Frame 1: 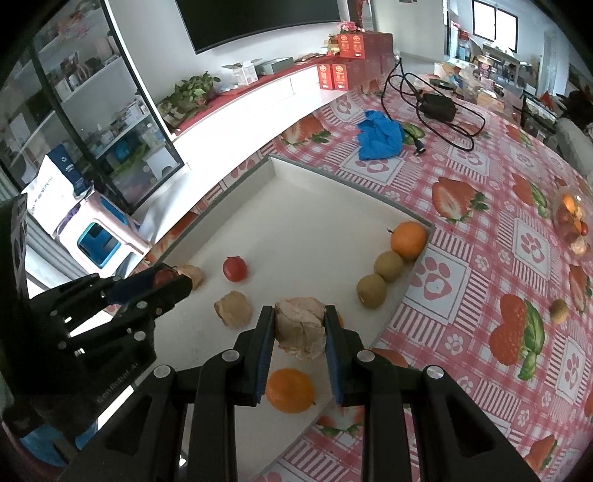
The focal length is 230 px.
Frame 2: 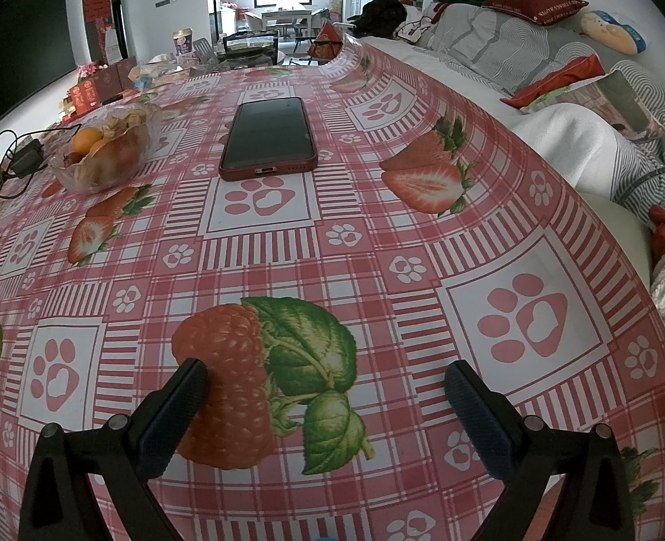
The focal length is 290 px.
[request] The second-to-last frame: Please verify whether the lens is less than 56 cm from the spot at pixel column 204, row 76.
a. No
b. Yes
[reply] a.
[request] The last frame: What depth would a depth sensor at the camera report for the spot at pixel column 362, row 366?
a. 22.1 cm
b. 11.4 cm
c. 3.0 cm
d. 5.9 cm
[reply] b.
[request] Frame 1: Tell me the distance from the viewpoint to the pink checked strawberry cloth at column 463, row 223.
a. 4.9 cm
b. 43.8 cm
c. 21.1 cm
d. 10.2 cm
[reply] c.
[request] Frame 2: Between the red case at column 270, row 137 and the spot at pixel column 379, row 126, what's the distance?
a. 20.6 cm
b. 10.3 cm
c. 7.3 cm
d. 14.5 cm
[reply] b.
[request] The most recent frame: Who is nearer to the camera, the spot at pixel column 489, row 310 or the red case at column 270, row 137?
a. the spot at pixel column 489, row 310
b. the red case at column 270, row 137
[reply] a.
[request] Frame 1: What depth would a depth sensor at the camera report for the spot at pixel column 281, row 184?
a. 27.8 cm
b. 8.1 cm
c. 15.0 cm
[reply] a.
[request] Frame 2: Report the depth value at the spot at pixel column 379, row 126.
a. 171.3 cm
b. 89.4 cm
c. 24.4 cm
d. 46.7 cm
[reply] c.
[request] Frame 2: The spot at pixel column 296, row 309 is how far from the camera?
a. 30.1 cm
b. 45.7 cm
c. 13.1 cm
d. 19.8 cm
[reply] c.
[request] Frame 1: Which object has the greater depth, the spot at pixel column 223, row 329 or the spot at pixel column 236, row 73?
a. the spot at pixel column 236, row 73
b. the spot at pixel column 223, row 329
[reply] a.
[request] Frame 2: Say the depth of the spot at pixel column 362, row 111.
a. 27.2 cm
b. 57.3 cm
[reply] a.
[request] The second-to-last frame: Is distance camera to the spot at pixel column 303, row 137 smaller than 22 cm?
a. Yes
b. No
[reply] b.
